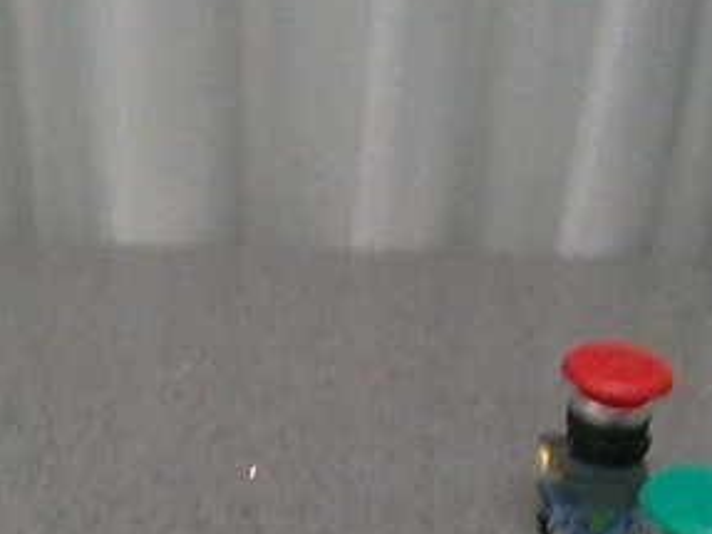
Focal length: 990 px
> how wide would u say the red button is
About 3.5 cm.
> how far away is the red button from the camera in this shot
I'd say 34.3 cm.
